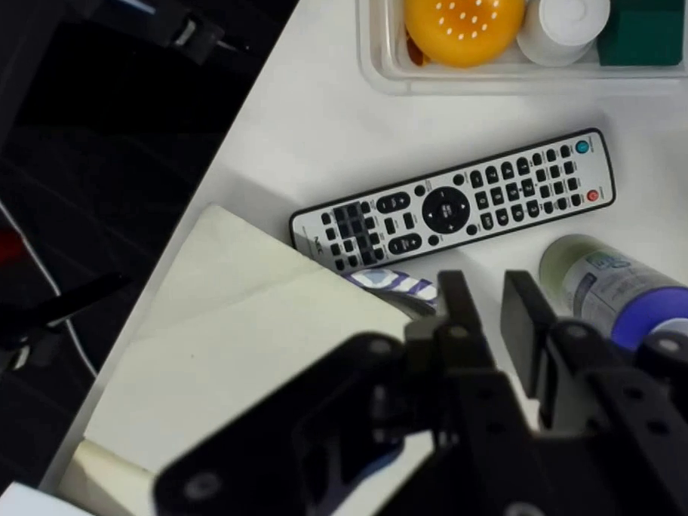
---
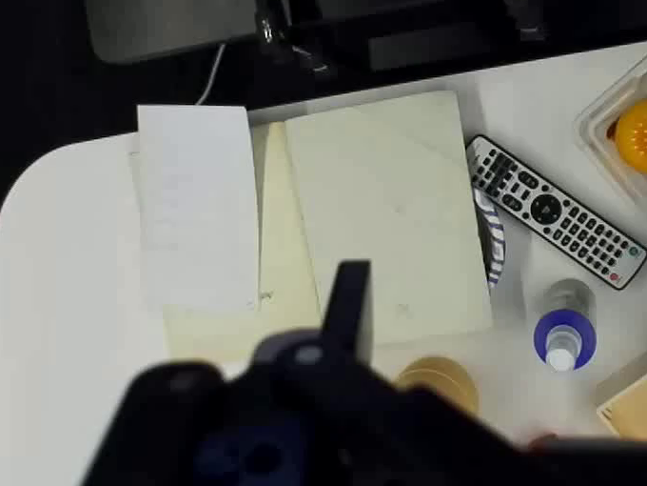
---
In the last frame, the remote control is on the right.
